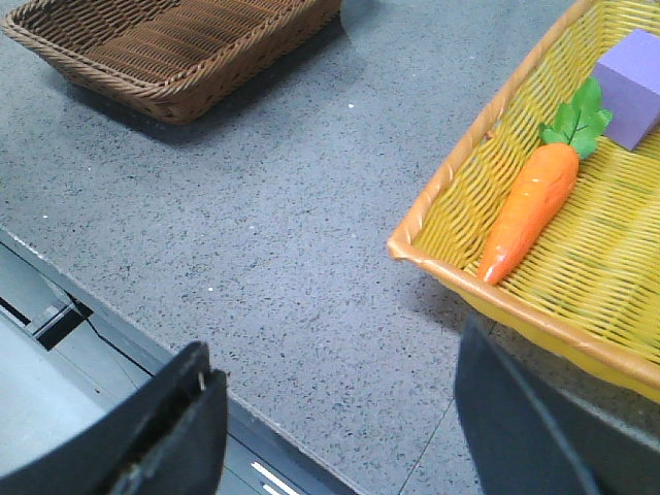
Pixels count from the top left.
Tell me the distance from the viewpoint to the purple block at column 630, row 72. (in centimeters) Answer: 39.1cm.
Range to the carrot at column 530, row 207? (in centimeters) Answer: 35.3cm.
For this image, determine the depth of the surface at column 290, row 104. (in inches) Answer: 19.8in.
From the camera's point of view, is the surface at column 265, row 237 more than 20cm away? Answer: Yes.
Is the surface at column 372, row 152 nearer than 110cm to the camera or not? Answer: Yes.
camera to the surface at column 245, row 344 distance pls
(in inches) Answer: 13.1in.
